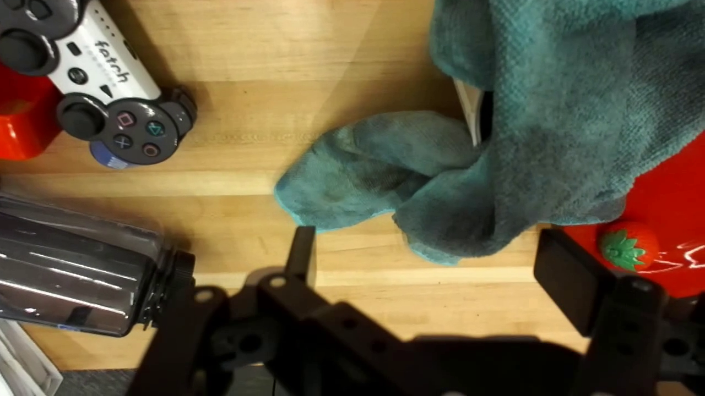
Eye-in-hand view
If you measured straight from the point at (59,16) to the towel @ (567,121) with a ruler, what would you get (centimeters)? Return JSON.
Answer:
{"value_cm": 25.1}
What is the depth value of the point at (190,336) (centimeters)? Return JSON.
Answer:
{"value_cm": 9.0}
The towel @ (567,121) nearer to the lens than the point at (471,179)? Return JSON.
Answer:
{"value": true}
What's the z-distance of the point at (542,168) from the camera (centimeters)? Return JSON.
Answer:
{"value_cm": 15.7}
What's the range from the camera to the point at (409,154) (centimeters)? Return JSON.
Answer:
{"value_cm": 23.8}
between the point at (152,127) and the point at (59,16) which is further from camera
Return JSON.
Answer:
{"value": "point at (152,127)"}
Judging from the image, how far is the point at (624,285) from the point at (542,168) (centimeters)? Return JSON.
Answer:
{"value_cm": 5.6}
